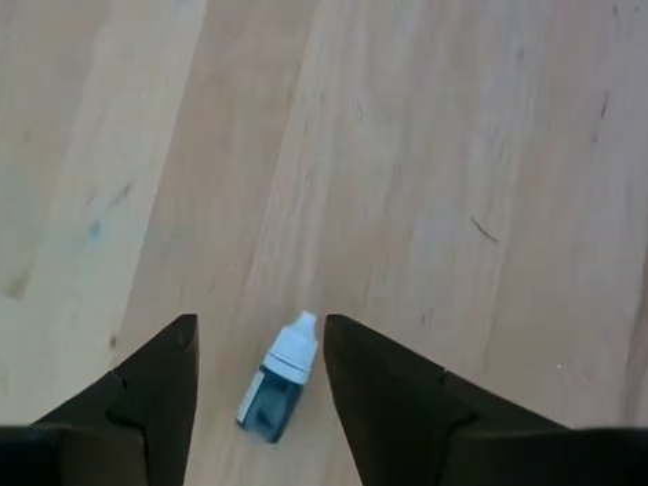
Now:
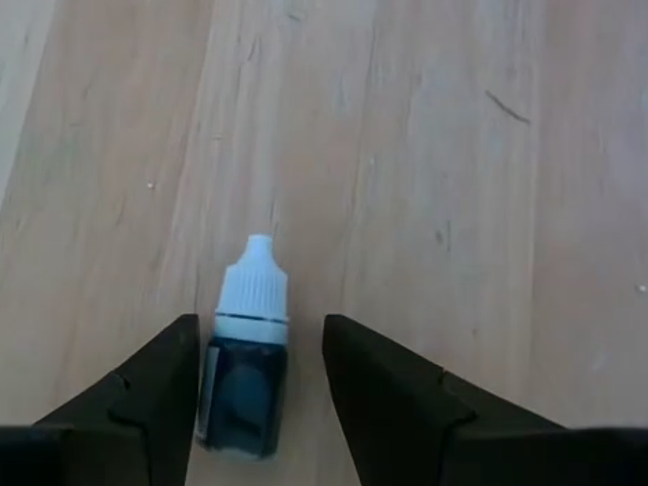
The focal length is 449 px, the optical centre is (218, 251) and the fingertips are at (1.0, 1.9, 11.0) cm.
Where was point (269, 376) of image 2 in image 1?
[288, 400]
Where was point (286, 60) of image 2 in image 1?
[330, 183]
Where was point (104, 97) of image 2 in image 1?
[203, 204]
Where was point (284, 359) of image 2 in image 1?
[300, 393]
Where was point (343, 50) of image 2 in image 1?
[372, 179]
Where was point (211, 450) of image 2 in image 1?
[243, 429]
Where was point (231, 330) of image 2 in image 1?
[274, 366]
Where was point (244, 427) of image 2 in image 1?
[265, 423]
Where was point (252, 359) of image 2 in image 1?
[280, 387]
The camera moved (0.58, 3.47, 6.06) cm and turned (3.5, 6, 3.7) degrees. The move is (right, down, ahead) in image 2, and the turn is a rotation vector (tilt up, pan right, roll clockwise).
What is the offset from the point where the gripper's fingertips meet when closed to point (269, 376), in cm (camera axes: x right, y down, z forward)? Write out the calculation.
In image 1: (288, 400)
Lens distortion: small
Corrected for the turn = (288, 400) rotated by (-3.5, -6, -3.7) degrees = (252, 426)
Disparity in y = 426 − 376 = 50 px
Pixels from centre = 426 − 251 = 175 px
Depth = (focal length × move down − pixels from centre × move ahead) / disparity = (449 × 3.47 − 175 × 6.06) / 50 = (1558.03 − 1060.5) / 50 = 497.53 / 50 = 10.0 cm
Right of the camera = (x − centre x) × depth / focal length = (269 − 218) × 10.0 / 449 = 1.1 cm
Down from the camera = (y − centre y) × depth / focal length = (376 − 251) × 10.0 / 449 = 2.8 cm
From the fingertips = (right, down, depth) − fingertips = (1.1, 2.8, 10.0) − (1.0, 1.9, 11.0) = (0.1, 0.9, -1.0) cm
If I closed now, would that point be between the fingertips? yes
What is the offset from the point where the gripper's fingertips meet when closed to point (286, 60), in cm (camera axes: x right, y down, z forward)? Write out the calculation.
In image 1: (330, 183)
Lens distortion: small
Corrected for the turn = (330, 183) rotated by (-3.5, -6, -3.7) degrees = (277, 207)
Disparity in y = 207 − 60 = 147 px
Pixels from centre = 207 − 251 = -44 px
Depth = (focal length × move down − pixels from centre × move ahead) / disparity = (449 × 3.47 − (-44) × 6.06) / 147 = (1558.03 − (-266.64)) / 147 = 1824.67 / 147 = 12.4 cm
Right of the camera = (x − centre x) × depth / focal length = (286 − 218) × 12.4 / 449 = 1.9 cm
Down from the camera = (y − centre y) × depth / focal length = (60 − 251) × 12.4 / 449 = -5.3 cm
From the fingertips = (right, down, depth) − fingertips = (1.9, -5.3, 12.4) − (1.0, 1.9, 11.0) = (0.9, -7.2, 1.4) cm
If I closed now, would that point be between the fingertips? no
